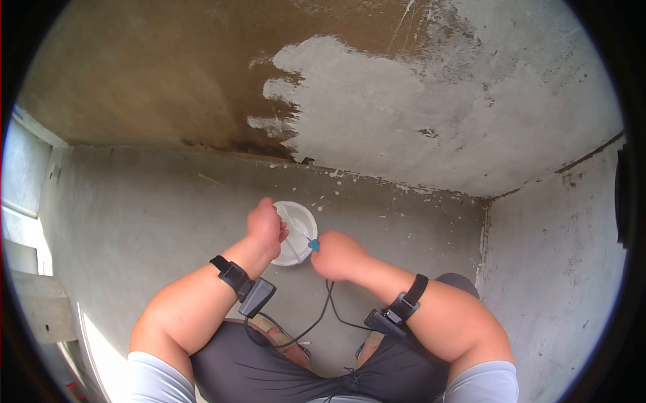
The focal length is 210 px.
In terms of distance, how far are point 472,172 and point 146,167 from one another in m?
1.30

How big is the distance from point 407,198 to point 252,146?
56.4cm

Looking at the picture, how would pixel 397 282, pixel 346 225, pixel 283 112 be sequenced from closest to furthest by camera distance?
pixel 397 282 < pixel 283 112 < pixel 346 225

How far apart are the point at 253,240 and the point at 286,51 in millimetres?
307

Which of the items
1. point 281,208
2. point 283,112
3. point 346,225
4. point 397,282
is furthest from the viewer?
point 346,225

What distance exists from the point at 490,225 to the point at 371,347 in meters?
0.67

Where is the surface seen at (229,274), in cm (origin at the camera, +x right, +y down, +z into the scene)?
(-13.1, 11.6, 27.0)

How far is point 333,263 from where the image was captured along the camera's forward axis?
0.31m

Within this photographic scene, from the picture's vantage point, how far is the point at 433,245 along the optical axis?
658 millimetres

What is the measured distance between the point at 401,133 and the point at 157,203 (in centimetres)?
91.0

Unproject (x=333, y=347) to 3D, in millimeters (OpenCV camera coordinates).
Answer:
(54, 537, 586)

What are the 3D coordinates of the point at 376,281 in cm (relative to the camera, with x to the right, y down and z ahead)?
(8.4, 12.5, 27.4)

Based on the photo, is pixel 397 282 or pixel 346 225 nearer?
pixel 397 282

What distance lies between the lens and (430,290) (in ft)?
0.78

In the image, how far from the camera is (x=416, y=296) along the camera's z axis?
239mm

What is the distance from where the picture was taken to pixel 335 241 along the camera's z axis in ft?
1.10

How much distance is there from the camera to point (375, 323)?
0.26 meters

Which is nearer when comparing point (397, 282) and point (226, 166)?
point (397, 282)

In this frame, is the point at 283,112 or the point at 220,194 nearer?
the point at 283,112

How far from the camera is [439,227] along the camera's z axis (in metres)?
0.68

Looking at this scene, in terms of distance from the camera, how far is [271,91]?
35.6 cm

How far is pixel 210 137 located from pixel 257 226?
408 mm

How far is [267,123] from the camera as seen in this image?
47.0 cm
